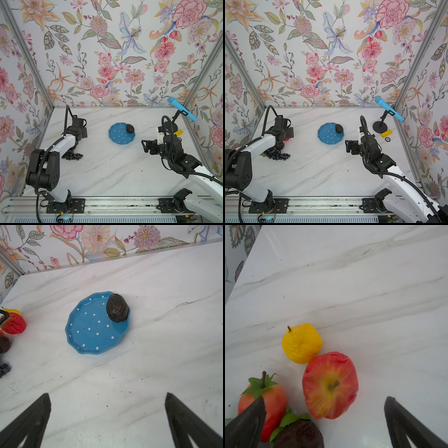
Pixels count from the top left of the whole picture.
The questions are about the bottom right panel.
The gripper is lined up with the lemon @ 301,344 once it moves 0.030 metres left and 0.004 metres up.
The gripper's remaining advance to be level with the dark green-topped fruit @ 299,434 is 0.014 metres.
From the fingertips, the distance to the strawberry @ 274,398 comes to 0.093 metres.
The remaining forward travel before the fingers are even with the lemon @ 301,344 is 0.076 metres.
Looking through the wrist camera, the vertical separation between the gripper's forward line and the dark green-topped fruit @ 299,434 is 0.067 metres down.
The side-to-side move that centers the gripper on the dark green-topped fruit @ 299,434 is 0.029 metres left.
